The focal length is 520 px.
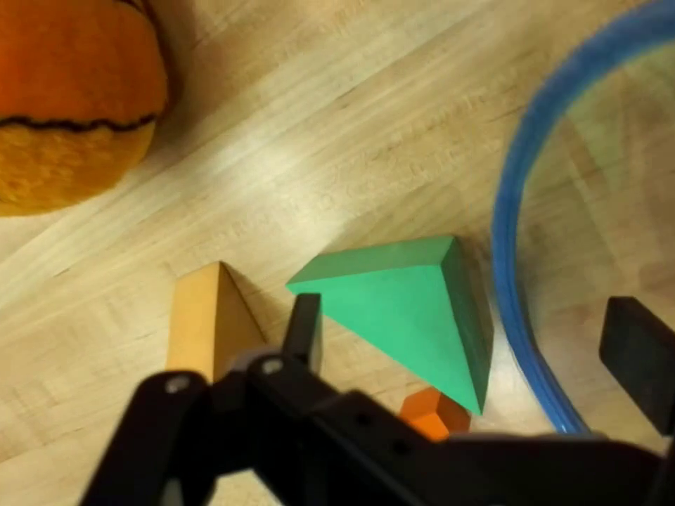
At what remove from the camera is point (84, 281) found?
337 mm

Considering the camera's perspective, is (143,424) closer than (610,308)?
Yes

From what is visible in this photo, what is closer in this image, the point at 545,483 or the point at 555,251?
the point at 545,483

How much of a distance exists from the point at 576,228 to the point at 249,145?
0.160 metres

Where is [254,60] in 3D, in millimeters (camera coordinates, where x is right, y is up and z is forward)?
(-39, 91, 246)

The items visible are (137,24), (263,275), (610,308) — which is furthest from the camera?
(263,275)

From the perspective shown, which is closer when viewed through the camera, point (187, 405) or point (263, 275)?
point (187, 405)

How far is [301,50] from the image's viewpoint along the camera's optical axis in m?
0.236

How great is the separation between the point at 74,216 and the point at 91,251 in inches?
0.90

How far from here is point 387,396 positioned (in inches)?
11.20

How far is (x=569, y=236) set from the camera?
221mm

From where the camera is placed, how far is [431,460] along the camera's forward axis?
0.077 m

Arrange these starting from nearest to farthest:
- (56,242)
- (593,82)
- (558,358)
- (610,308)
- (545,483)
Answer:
(545,483), (610,308), (593,82), (558,358), (56,242)

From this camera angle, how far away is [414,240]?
243 millimetres

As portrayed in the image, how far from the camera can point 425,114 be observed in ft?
0.741

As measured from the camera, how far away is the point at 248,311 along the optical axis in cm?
29.3

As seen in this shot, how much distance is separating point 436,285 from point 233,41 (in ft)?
0.489

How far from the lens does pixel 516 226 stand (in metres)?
0.227

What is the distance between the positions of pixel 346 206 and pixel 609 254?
0.121 metres

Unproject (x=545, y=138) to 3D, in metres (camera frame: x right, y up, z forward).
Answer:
(0.087, 0.048, 0.211)

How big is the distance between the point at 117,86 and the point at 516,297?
194mm

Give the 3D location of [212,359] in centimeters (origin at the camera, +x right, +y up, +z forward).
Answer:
(-6.0, -5.2, 25.5)

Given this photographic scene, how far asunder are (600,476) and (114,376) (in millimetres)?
339
